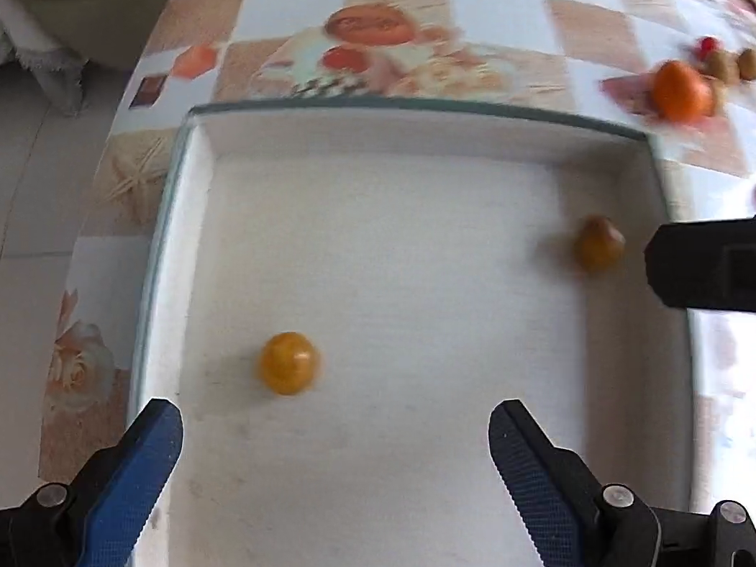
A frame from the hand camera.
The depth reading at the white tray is 18.4 cm.
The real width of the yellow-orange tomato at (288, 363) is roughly 2.2 cm.
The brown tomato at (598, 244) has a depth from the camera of 16.3 cm.
